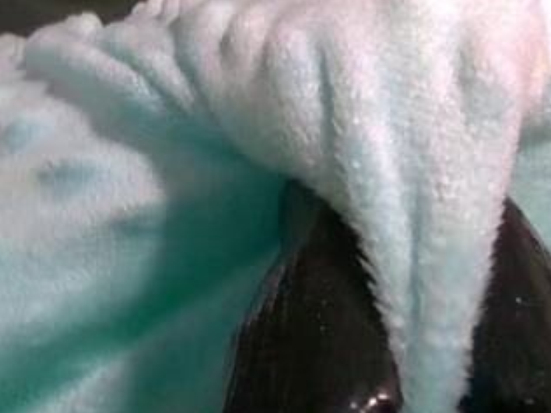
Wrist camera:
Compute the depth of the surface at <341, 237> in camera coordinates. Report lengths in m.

It's roughly 0.068 meters from the lens.

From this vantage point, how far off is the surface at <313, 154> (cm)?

It's roughly 7.3 centimeters from the lens.

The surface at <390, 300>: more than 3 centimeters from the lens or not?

Yes

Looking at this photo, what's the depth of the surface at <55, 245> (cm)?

9.7 centimeters from the camera.

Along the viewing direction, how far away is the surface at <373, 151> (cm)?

I'd estimate 6.7 centimeters.

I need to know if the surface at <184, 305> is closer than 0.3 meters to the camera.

Yes

